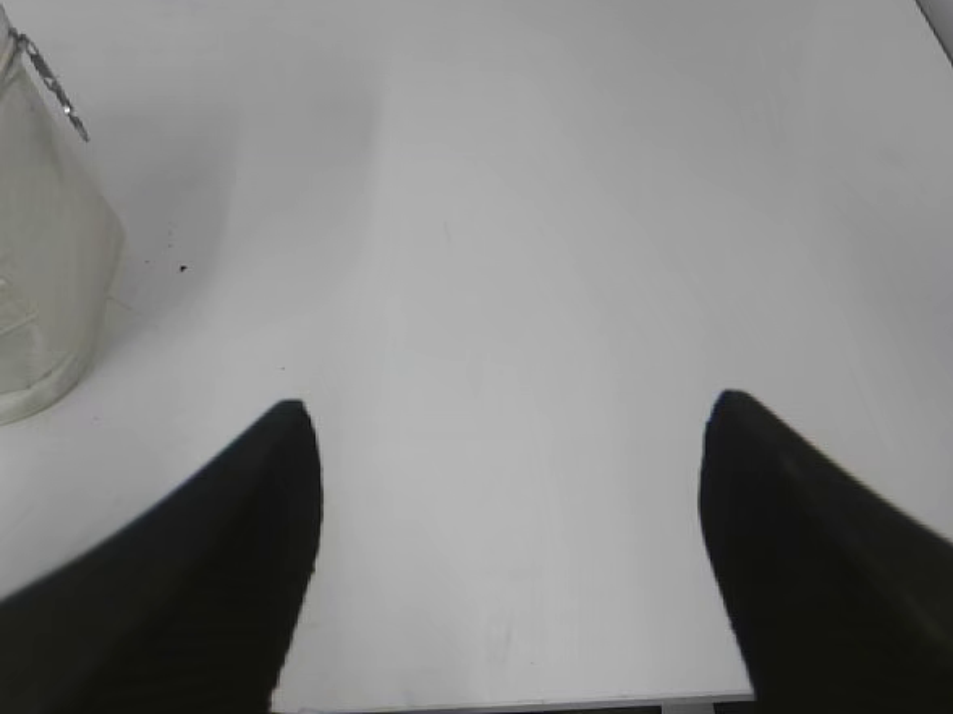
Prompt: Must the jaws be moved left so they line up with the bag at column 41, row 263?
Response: yes

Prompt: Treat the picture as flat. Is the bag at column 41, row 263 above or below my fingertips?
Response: above

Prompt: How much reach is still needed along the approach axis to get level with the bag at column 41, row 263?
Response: approx. 21.6 centimetres

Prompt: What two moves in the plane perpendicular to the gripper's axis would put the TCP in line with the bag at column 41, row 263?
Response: left: 19.3 centimetres, down: 5.3 centimetres

